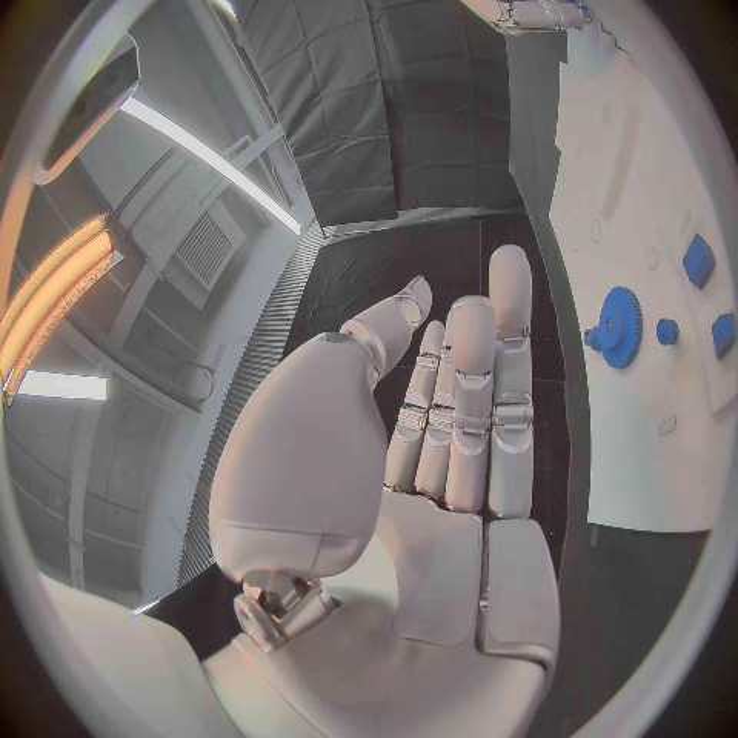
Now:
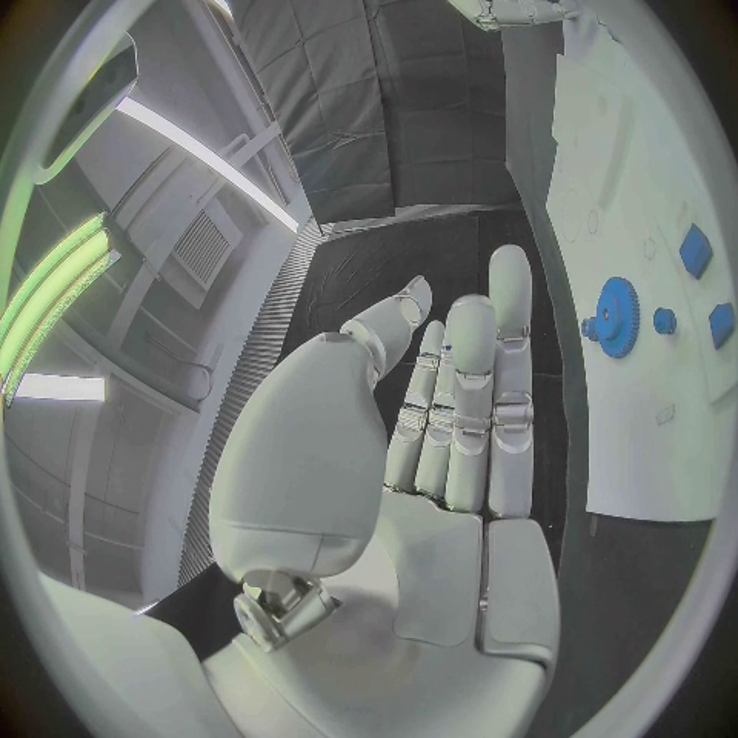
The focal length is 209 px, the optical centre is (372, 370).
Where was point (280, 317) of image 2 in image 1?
[282, 319]
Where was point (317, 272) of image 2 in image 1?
[319, 274]
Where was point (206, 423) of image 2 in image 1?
[208, 423]
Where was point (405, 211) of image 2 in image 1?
[407, 214]
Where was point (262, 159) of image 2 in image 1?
[265, 160]
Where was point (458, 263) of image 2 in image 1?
[461, 267]
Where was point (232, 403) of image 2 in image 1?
[234, 404]
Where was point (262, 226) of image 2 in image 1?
[265, 228]
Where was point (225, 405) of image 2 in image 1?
[226, 405]
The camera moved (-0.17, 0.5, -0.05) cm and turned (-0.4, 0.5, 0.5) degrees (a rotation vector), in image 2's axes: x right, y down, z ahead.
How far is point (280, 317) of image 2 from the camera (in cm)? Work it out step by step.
Same point in image 1: (282, 319)
Lens distortion: too large to triangulate
Depth by eye: about 123.4 cm
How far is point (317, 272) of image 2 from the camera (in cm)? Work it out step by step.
Same point in image 1: (319, 274)
Lens distortion: too large to triangulate
Depth by eye: about 125.3 cm
